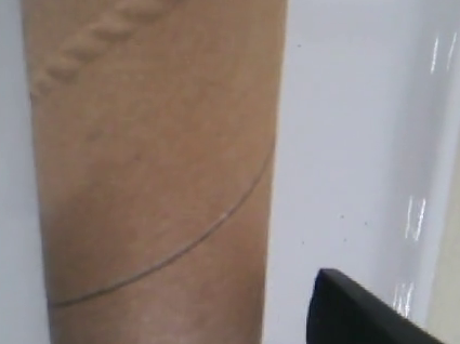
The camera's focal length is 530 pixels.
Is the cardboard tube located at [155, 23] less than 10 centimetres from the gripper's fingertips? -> Yep
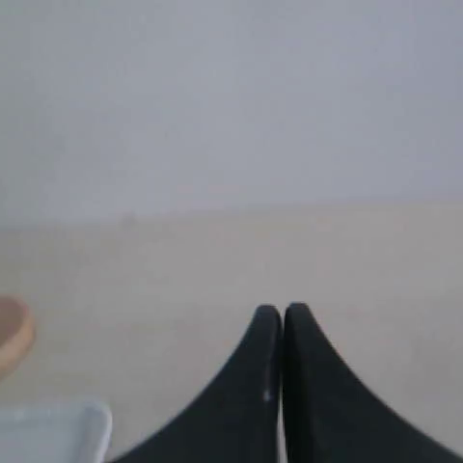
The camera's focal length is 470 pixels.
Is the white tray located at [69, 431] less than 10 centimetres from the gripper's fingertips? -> Nope
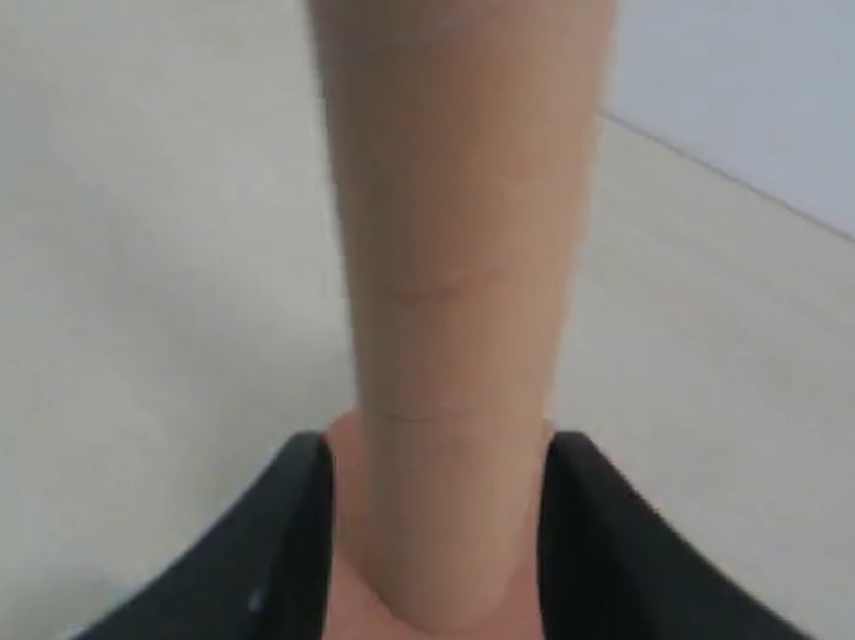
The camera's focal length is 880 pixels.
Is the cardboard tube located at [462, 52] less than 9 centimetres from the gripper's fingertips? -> Yep
